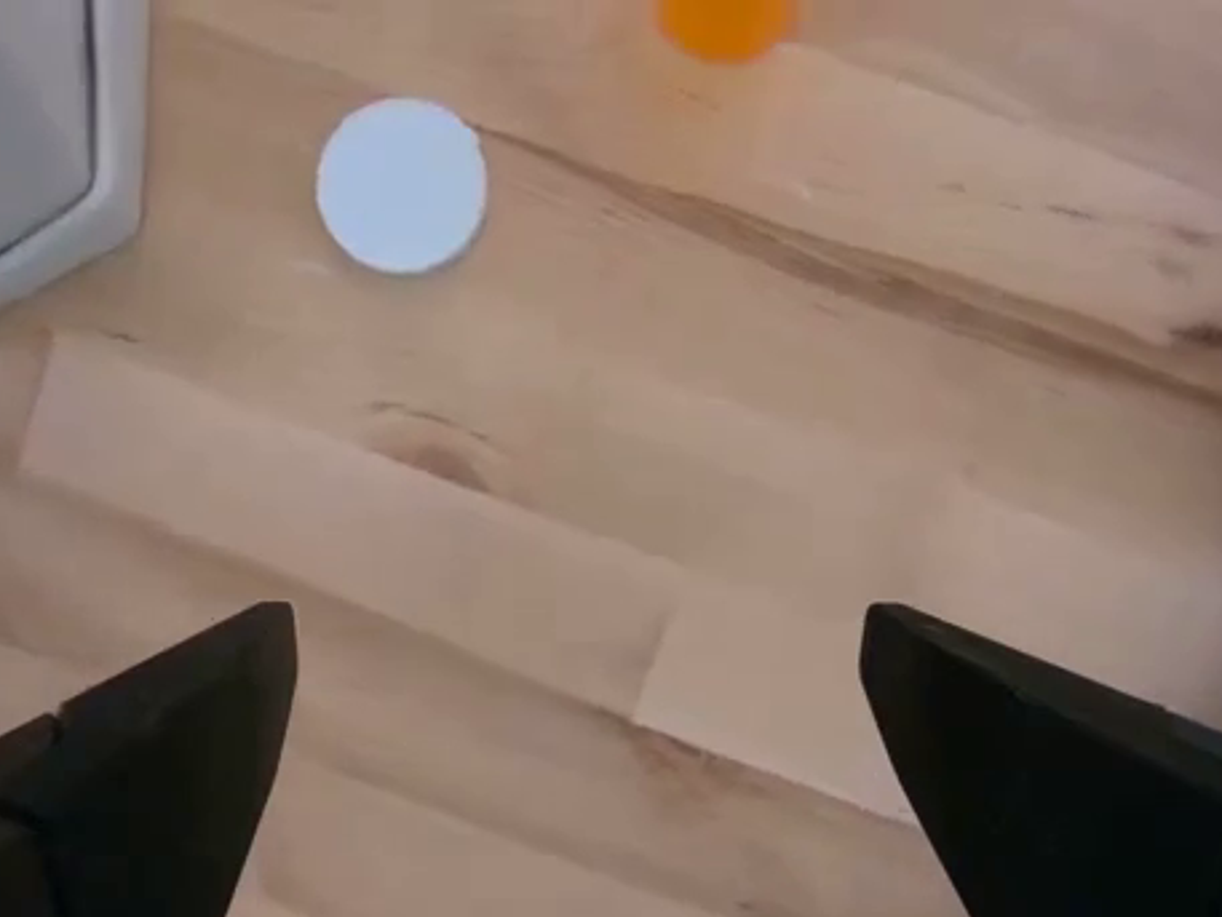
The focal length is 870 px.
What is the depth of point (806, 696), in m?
0.242
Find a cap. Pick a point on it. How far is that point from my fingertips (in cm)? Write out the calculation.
Where the fingertips would meet: pixel (592, 635), depth ≈ 10.9 cm
Cap: pixel (402, 183), depth ≈ 23.1 cm
Forward = object depth - fingertip depth = 23.1 - 10.9 = 12.2 cm
Right of the fingertips ≈ -3.9 cm
Down from the fingertips ≈ -10.0 cm
Distance = √(forward² + right² + down²) = √(12.2² + (-3.9)² + (-10.0)²) = 16.2 cm
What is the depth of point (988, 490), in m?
0.233
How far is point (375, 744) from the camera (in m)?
0.252
